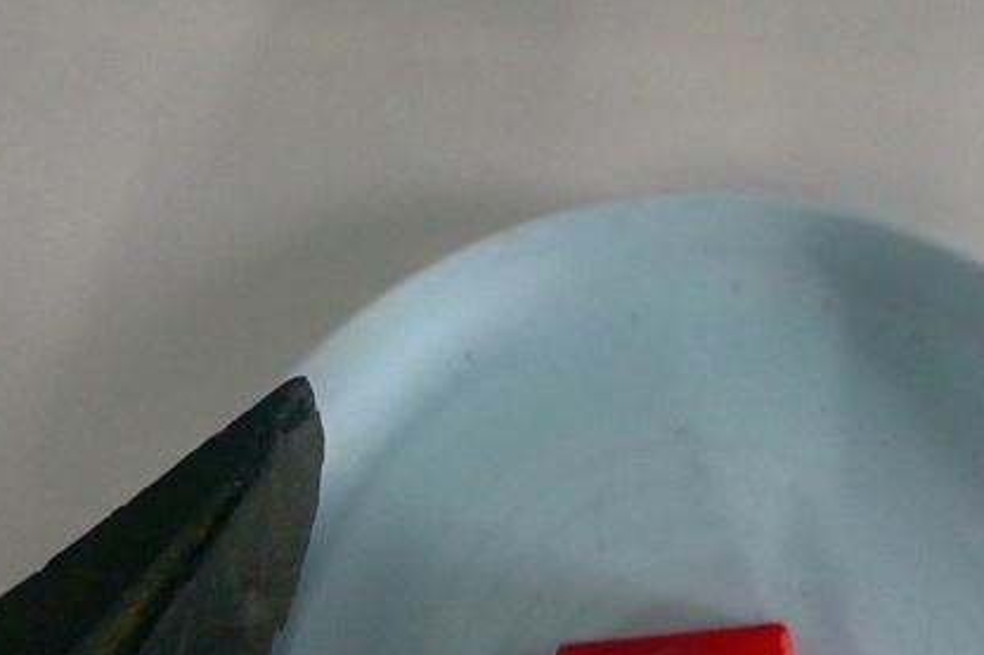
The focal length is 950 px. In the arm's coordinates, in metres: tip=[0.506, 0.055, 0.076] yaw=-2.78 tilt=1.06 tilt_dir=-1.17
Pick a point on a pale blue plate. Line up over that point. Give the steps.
Pale blue plate: pixel (689, 410)
Where the gripper would land: (720, 543)
Error right in the image ≈ -0.005 m
Error up in the image ≈ 0.023 m
Image right, in the arm's axes = (cos(yaw), sin(yaw)) = (cos(-2.78), sin(-2.78)) = (-0.935, -0.354)
Image up, in the arm's axes = (-sin(yaw), cos(yaw)) = (0.354, -0.935)
Move = error right × image right + error up × image up = -0.005 × (-0.935, -0.354) + 0.023 × (0.354, -0.935) = (0.013, -0.020) m
New position = tip + move = (0.506, 0.055) + (0.013, -0.020) = (0.519, 0.035) m
Length of the move = √(0.013² + (-0.020)²) = 0.024 m
Lined up already (within 0.02 m)? 0.024 ≥ 0.02, so no
